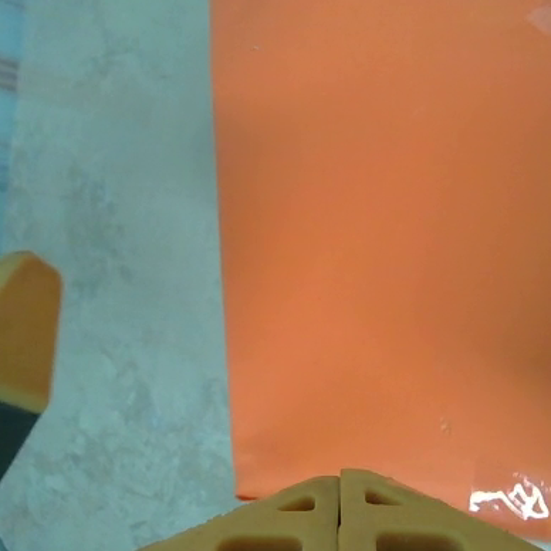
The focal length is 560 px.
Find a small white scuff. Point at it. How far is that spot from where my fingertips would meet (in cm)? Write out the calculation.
Where the fingertips would meet: at (344, 499), depth ≈ 9.4 cm
Small white scuff: at (510, 497), depth ≈ 11.8 cm
Forward = object depth - fingertip depth = 11.8 - 9.4 = 2.4 cm
Right of the fingertips ≈ 3.5 cm
Down from the fingertips ≈ 0.8 cm
Total distance = sqrt(forward^2 + right^2 + down^2) = sqrt(2.4^2 + 3.5^2 + 0.8^2) = 4.3 cm
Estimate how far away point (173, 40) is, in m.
0.354
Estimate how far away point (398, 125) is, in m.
0.142
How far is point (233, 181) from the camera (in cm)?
18.9
